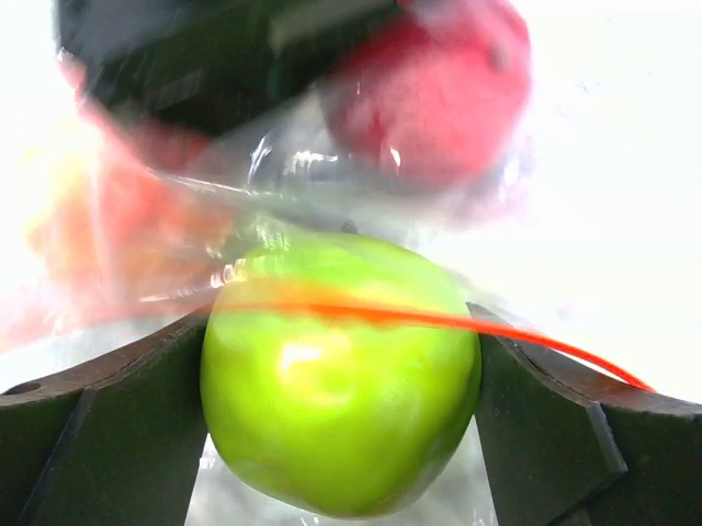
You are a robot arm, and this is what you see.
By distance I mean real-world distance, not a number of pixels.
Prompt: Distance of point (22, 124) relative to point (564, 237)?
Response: 27.8 centimeters

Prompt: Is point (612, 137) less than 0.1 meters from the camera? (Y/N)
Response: N.

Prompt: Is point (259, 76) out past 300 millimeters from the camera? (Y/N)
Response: N.

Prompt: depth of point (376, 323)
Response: The camera is 10.6 centimeters from point (376, 323).

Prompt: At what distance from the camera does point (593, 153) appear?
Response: About 18.2 centimeters from the camera.

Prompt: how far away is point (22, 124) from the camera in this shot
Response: Around 23.0 centimeters.

